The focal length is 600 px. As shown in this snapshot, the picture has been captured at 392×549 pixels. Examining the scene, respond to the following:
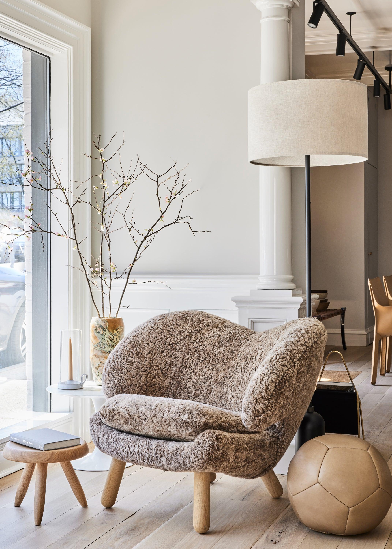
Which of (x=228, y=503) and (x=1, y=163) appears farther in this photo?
(x=1, y=163)

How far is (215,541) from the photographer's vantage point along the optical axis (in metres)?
2.18

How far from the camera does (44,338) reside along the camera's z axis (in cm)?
349

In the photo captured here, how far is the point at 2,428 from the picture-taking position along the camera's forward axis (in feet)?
10.2

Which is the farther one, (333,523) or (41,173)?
(41,173)

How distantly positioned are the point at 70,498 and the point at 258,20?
8.67ft

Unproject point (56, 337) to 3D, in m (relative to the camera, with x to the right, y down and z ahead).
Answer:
(-0.82, 0.37, 3.51)

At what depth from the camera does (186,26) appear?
346 cm

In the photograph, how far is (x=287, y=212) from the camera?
3.21 metres

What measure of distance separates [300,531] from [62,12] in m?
2.94

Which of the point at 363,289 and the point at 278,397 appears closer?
the point at 278,397

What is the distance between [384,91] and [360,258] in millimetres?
2213

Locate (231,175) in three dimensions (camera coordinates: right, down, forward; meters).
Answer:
(0.20, -0.56, 3.38)

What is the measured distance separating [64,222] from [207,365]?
4.44 feet

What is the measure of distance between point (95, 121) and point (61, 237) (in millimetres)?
771

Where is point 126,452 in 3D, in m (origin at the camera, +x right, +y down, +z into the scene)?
(-0.27, 0.68, 2.29)

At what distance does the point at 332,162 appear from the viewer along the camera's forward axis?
3.02 m

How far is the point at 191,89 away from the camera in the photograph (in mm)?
3457

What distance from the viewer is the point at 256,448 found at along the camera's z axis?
2.25m

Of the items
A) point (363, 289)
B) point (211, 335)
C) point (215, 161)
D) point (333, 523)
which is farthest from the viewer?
point (363, 289)

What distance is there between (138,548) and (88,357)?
65.7 inches

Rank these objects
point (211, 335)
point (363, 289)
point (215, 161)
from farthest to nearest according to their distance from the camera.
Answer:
point (363, 289) → point (215, 161) → point (211, 335)

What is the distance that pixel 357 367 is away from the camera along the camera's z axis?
584 cm
